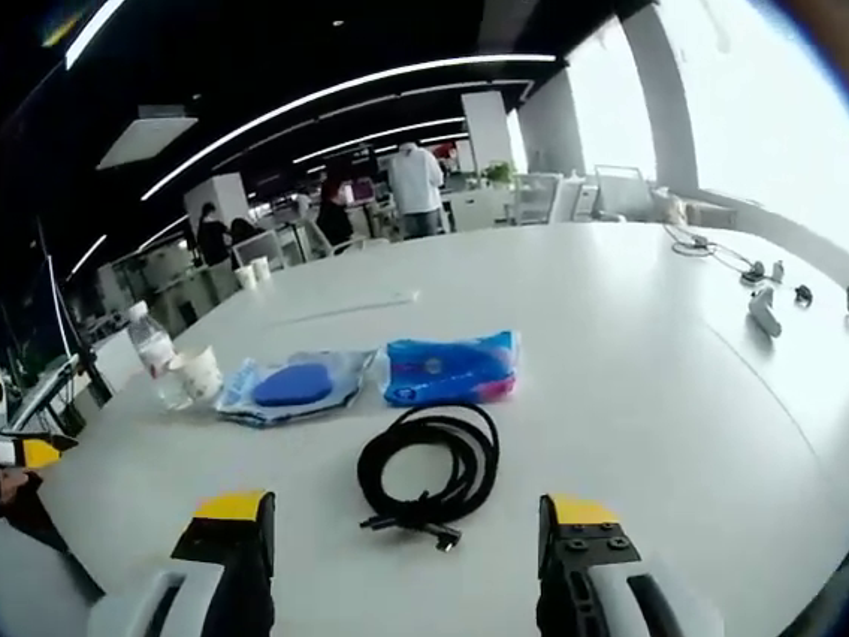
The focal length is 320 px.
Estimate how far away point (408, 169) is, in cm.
239.3
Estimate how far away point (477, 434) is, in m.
0.247
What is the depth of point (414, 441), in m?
0.263
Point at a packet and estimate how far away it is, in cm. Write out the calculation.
Pixel: (453, 368)
Opposite edges: (390, 375), (516, 365)
Apparent span = sqrt((516 - 390)^2 + (375 - 365)^2) = 126 px
Real span: about 13.1 cm
Distance from the camera = focal length * real span / apparent span = 320 * 13.1 / 126 = 33.3 cm
